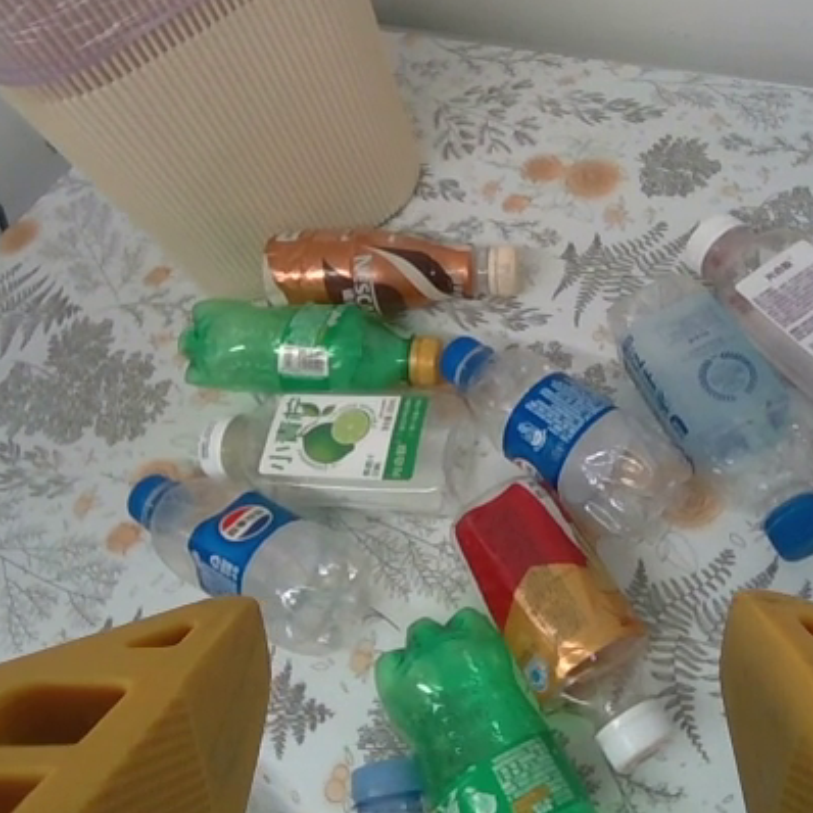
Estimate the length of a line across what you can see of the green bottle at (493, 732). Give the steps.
Actual size ≈ 5.7 cm
Endpoints: (417, 767), (540, 711)
Size in the image = √((540 - 417)² + (767 - 711)²) = 135 px
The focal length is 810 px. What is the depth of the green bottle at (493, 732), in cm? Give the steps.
Distance from the camera = focal length × actual size / size in the image = 810 × 5.7 / 135 = 34.2 cm
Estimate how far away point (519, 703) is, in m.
0.349
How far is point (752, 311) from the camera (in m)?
0.440
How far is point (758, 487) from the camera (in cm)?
38.3
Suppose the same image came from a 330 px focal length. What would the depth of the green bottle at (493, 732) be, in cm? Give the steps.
Distance from the camera = focal length × actual size / size in the image = 330 × 5.7 / 135 = 13.9 cm
